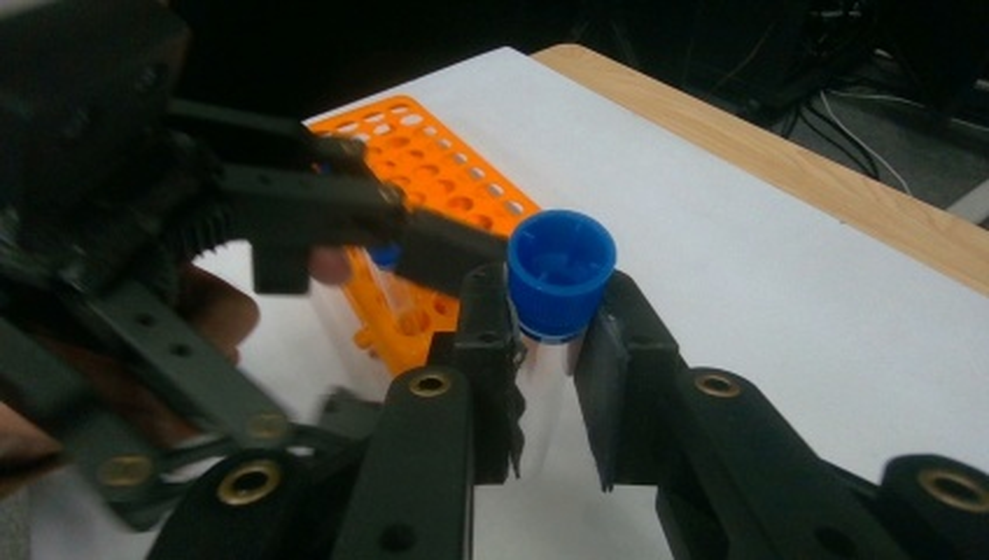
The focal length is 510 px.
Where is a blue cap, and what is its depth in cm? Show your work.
Position in the image: (560, 246)
Endpoints: (562, 211), (562, 341)
Span in the image = 341 - 211 = 130 px
Actual span ~ 2.2 cm
Distance = focal length * actual span / span in the image = 510 * 2.2 / 130 = 8.6 cm
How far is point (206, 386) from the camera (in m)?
0.082
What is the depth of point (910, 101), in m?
1.575
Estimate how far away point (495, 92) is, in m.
0.512
